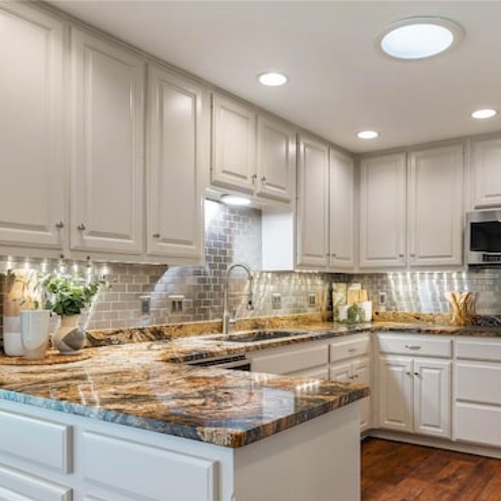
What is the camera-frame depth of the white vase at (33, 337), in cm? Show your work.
Edge pixels: (35, 309), (36, 359)
True span parallel to the image plane ~ 20.5 cm
Span in the image = sqrt((36 - 35)**2 + (359 - 309)**2) = 50 px
Focal length ~ 500 px
Depth = focal length * true span / span in the image = 500 * 20.5 / 50 = 205.0 cm
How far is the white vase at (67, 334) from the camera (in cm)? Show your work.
Edge pixels: (69, 315), (69, 354)
True span parallel to the image plane ~ 17.8 cm
Span in the image = 354 - 315 = 39 px
Depth = focal length * true span / span in the image = 500 * 17.8 / 39 = 228.2 cm
